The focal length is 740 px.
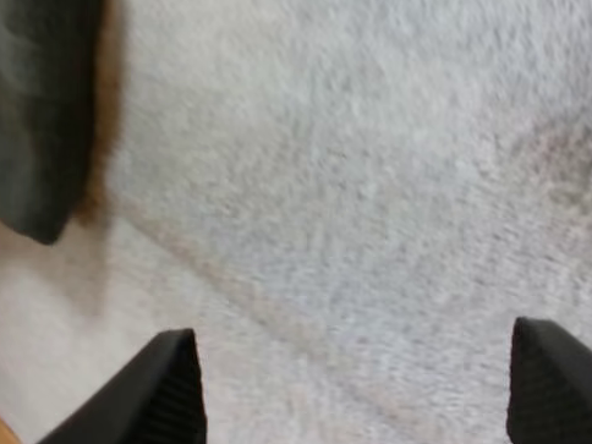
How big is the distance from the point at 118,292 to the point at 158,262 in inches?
1.58

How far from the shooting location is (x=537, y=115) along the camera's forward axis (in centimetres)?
19.1

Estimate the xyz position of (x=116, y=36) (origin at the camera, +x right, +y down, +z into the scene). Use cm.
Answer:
(-7.8, -8.2, 32.9)

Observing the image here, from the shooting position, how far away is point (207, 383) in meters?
0.313

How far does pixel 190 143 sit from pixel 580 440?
0.759ft

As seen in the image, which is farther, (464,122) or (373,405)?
(373,405)

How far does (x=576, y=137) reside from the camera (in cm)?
18.5

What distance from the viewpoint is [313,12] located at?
244 millimetres

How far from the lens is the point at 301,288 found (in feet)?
0.869

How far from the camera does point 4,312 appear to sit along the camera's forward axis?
1.497ft

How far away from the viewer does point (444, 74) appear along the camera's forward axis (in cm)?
21.0

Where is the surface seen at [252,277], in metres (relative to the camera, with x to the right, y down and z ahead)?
(-0.016, 0.021, 0.283)

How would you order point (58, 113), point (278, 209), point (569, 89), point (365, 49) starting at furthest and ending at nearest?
point (58, 113), point (278, 209), point (365, 49), point (569, 89)

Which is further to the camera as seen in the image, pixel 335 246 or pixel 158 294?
pixel 158 294

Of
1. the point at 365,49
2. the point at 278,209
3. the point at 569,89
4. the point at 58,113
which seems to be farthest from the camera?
the point at 58,113

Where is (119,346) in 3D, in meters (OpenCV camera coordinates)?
(-0.085, 0.060, 0.363)

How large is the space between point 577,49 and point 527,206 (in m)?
0.042

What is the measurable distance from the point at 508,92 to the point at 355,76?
2.15 inches

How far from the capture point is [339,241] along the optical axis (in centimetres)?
24.9

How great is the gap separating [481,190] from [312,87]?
0.237 feet

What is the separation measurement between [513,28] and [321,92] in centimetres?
7.2

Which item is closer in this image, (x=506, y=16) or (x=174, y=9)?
(x=506, y=16)

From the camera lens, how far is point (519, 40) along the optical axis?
192 millimetres
